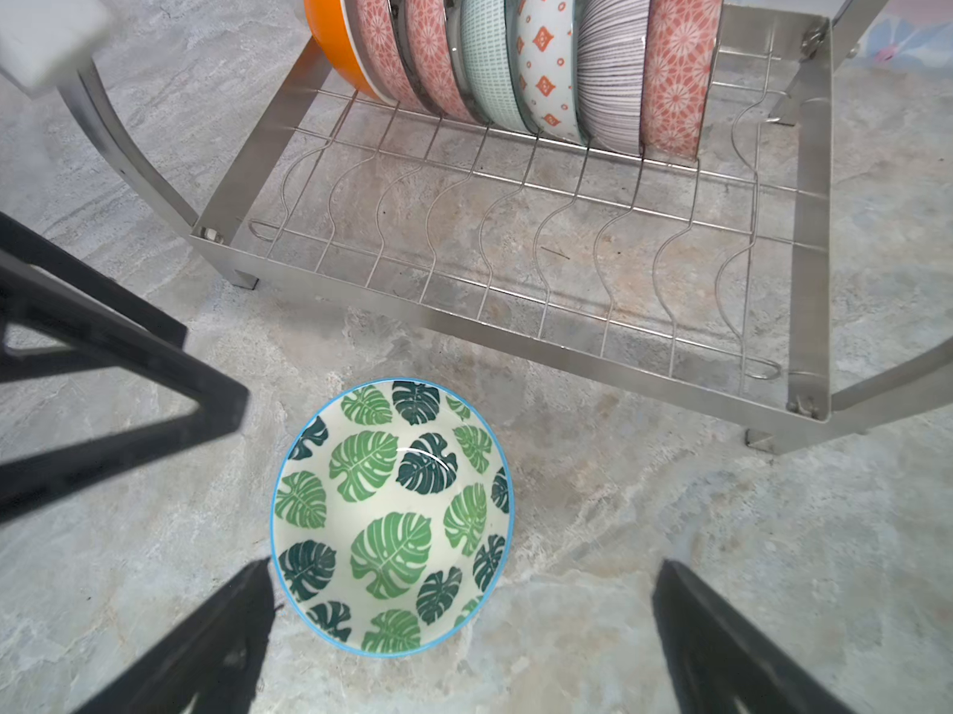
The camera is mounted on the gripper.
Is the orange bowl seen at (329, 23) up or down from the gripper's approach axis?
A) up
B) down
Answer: A) up
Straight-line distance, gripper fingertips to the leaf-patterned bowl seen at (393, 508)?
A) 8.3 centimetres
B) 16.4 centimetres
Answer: B) 16.4 centimetres
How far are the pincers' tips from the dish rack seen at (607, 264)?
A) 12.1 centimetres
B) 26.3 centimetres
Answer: B) 26.3 centimetres
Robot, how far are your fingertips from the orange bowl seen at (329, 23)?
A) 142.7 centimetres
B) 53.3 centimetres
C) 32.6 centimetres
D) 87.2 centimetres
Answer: C) 32.6 centimetres
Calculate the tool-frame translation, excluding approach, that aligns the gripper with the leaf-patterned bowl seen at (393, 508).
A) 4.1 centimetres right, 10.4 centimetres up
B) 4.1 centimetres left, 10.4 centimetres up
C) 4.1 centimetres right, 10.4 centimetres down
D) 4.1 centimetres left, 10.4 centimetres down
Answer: D) 4.1 centimetres left, 10.4 centimetres down
